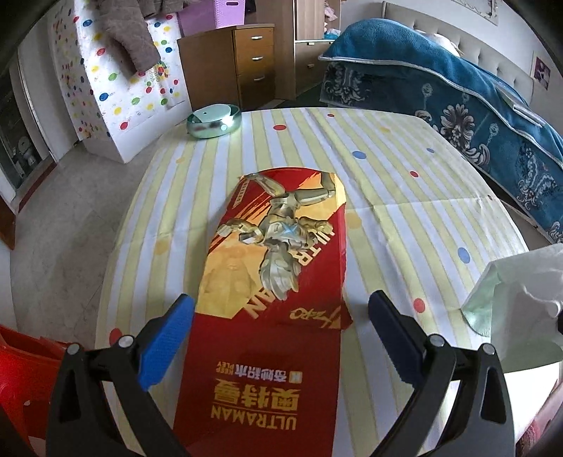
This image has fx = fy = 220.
<question>Is it the round silvery-green tin @ <214, 120> or the striped tablecloth @ <386, 175> that's closer to the camera?</question>
<answer>The striped tablecloth</answer>
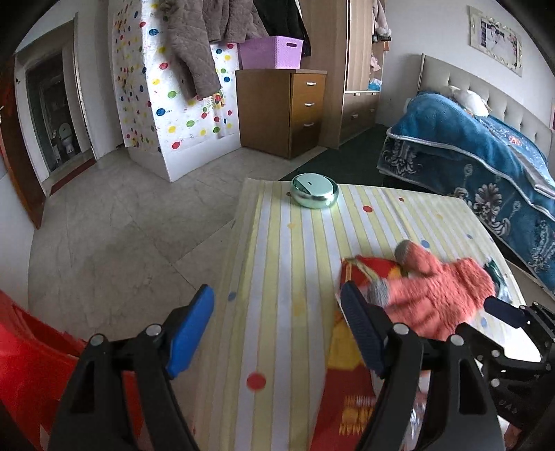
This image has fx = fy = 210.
<question>Is it the glove @ <441, 291> or the round green metal tin @ <314, 189> that's closer to the camera?</question>
<answer>The glove</answer>
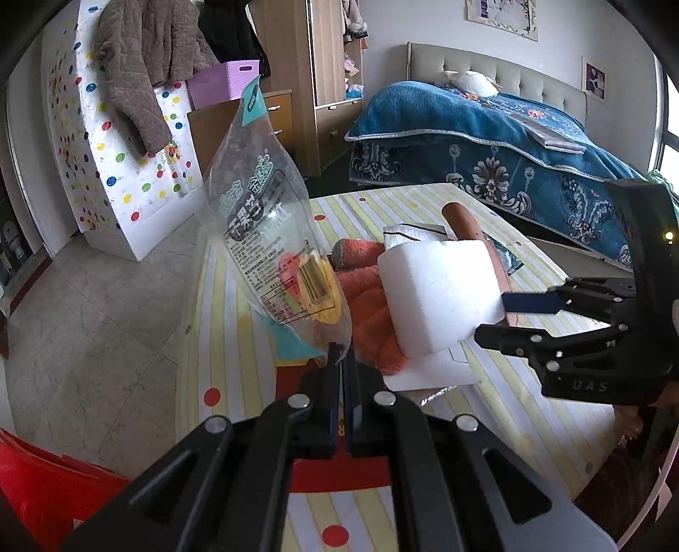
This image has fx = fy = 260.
<question>Is it the bed @ <488, 140> or point <169, 221> that's closer to the camera?</question>
<answer>The bed @ <488, 140></answer>
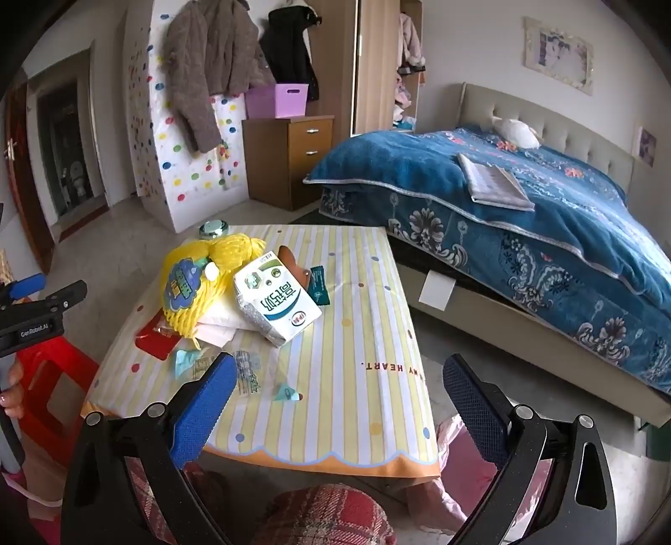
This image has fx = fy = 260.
<question>Is it point <200, 233> or the milk carton @ <277, 302> that's closer to the camera?</question>
<answer>The milk carton @ <277, 302></answer>
